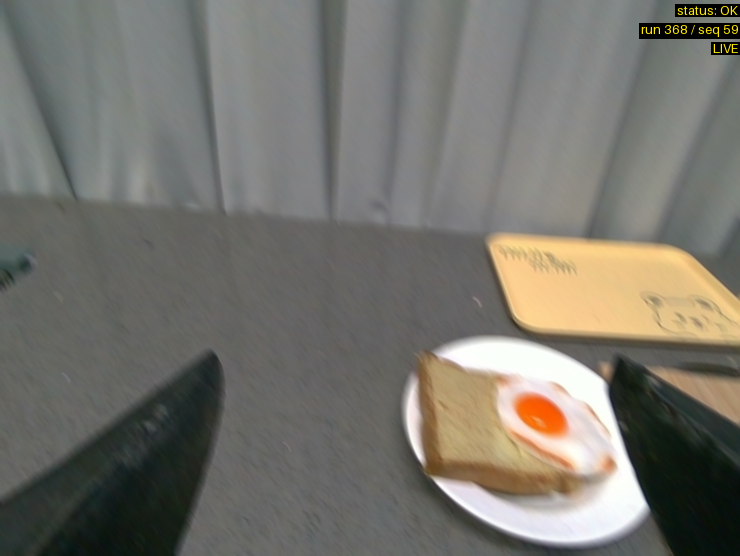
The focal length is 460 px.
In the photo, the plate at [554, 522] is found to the right of the gripper.
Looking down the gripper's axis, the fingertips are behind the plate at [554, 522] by 11.8 centimeters.
